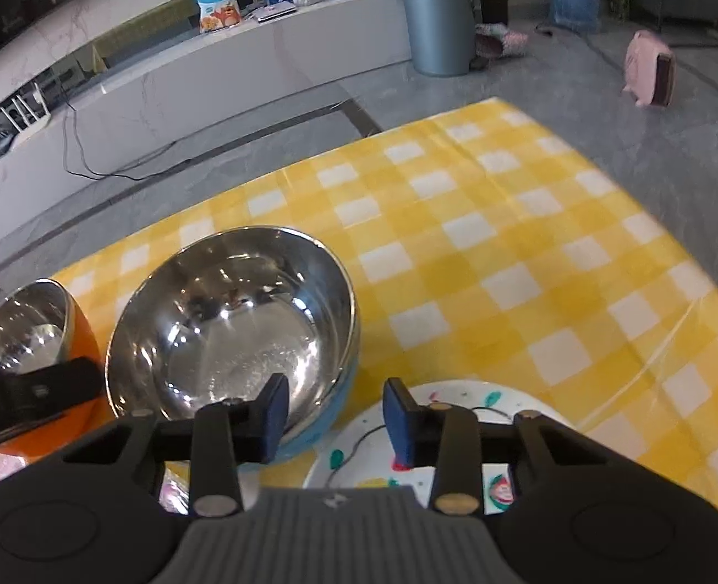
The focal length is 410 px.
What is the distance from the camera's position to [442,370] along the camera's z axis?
8.55 inches

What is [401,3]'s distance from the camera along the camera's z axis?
1.190 metres

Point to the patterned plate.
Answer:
[476,407]

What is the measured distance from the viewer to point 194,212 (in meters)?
0.344

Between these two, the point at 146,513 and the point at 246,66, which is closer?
the point at 146,513

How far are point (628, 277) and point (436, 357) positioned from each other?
5.55 inches

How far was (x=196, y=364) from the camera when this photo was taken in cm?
19.0

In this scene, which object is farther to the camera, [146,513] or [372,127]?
[372,127]

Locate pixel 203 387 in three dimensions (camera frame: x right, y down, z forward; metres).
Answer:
(-0.074, 0.046, 0.185)

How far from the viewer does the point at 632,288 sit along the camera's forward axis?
22.2 centimetres

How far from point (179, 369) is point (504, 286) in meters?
0.190

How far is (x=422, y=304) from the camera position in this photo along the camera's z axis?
0.805 ft

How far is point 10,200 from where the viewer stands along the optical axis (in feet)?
3.775

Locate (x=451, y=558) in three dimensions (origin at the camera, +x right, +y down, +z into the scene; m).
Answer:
(0.013, 0.035, 0.045)

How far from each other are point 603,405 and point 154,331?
0.762 feet

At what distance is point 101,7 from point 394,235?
155.7 centimetres

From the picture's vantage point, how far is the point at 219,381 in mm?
186

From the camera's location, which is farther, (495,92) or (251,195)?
(495,92)
